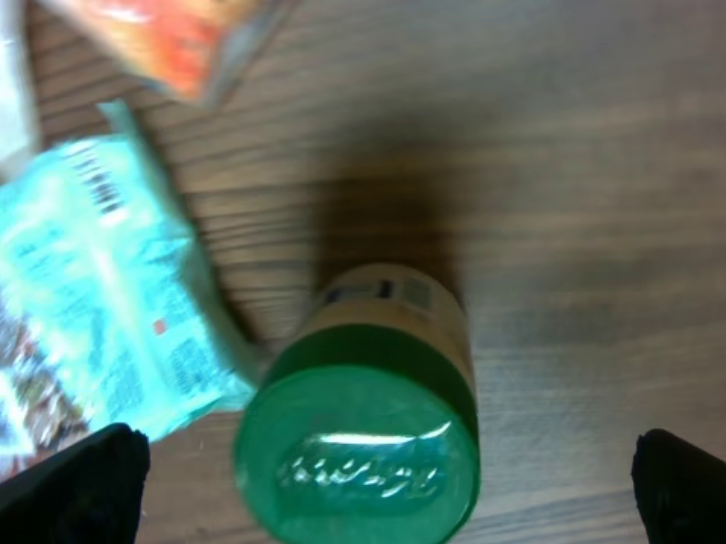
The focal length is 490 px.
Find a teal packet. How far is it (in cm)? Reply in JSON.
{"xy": [78, 233], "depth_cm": 18.0}
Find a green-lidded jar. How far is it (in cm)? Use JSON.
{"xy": [359, 476], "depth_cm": 12.4}
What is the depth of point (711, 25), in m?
0.162
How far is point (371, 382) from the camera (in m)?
0.118
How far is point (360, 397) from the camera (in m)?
0.119
